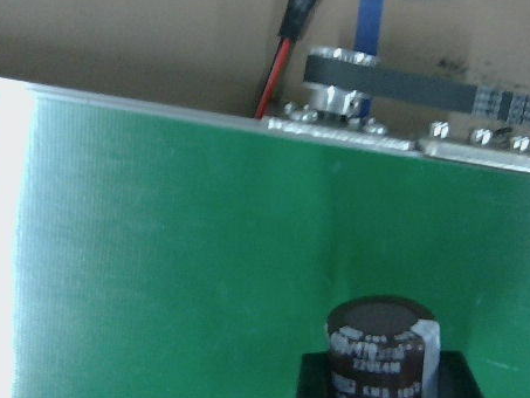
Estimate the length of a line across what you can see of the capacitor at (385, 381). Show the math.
Real span ≈ 2.7 cm
Edges: (330, 381), (435, 381)
Span in the image = 435 - 330 = 105 px
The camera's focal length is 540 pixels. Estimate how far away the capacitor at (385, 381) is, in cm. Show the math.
Depth = focal length * real span / span in the image = 540 * 2.7 / 105 = 13.9 cm
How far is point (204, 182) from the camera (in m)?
0.166
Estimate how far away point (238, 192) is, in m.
0.168
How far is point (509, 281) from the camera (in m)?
0.188
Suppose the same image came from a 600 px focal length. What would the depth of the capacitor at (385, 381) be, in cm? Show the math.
Depth = focal length * real span / span in the image = 600 * 2.7 / 105 = 15.4 cm
